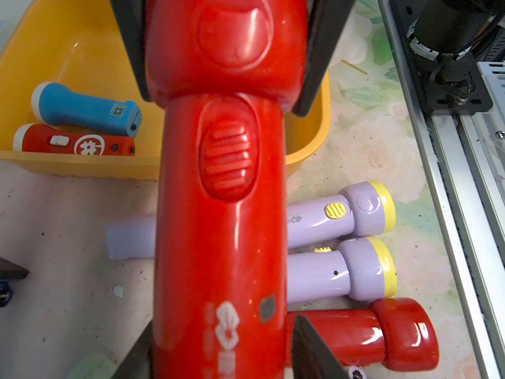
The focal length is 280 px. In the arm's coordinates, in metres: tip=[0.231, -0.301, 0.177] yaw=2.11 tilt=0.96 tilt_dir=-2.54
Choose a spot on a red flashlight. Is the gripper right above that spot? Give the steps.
Red flashlight: pixel (222, 197)
Where the gripper would land: (227, 319)
Gap right in the image ≈ 0.003 m
Gap up in the image ≈ 0.023 m
Image right, in the arm's axes = (cos(yaw), sin(yaw)) = (cos(2.11), sin(2.11)) = (-0.513, 0.858)
Image up, in the arm's axes = (-sin(yaw), cos(yaw)) = (-0.858, -0.513)
Move = gap right × image right + gap up × image up = 0.003 × (-0.513, 0.858) + 0.023 × (-0.858, -0.513) = (-0.021, -0.009) m
Target = tip + move = (0.231, -0.301) + (-0.021, -0.009) = (0.210, -0.310) m
Distance to move = √((-0.021)² + (-0.009)²) = 0.023 m
Lined up (within 0.02 m)? 0.023 ≥ 0.02, so no
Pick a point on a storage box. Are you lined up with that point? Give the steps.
Storage box: pixel (3, 68)
Where the gripper would land: (227, 319)
Gap right in the image ≈ -0.253 m
Gap up in the image ≈ 0.226 m
Image right, in the arm's axes = (cos(yaw), sin(yaw)) = (cos(2.11), sin(2.11)) = (-0.513, 0.858)
Image up, in the arm's axes = (-sin(yaw), cos(yaw)) = (-0.858, -0.513)
Move = gap right × image right + gap up × image up = -0.253 × (-0.513, 0.858) + 0.226 × (-0.858, -0.513) = (-0.064, -0.333) m
Target = tip + move = (0.231, -0.301) + (-0.064, -0.333) = (0.167, -0.634) m
Distance to move = √((-0.064)² + (-0.333)²) = 0.339 m
Lined up (within 0.02 m)? 0.339 ≥ 0.02, so no
